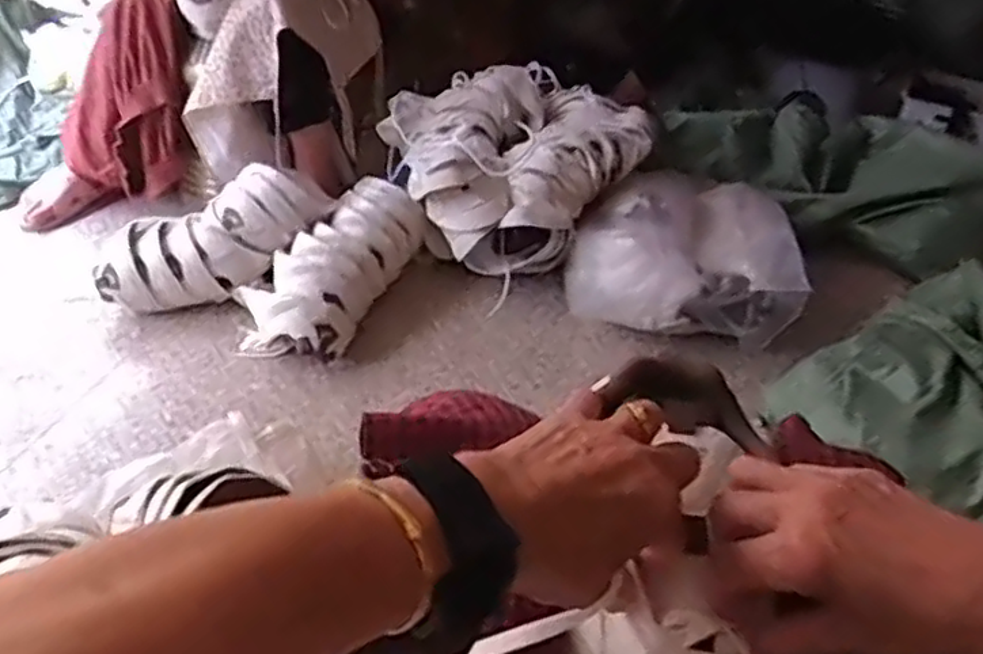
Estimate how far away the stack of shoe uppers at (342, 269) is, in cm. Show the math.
Endpoints: (245, 354), (412, 198)
Actual size ≈ 37.4 cm
Size in the image = √((412 - 245)² + (354 - 198)²) = 229 px
Focal length ≈ 830 px
Distance = focal length · actual size / size in the image = 830 · 37.4 / 229 = 135.6 cm
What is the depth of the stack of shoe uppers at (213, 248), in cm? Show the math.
Endpoints: (102, 299), (324, 193)
Actual size ≈ 39.4 cm
Size in the image = √((324 - 102)² + (299 - 193)²) = 246 px
Distance = focal length · actual size / size in the image = 830 · 39.4 / 246 = 132.9 cm
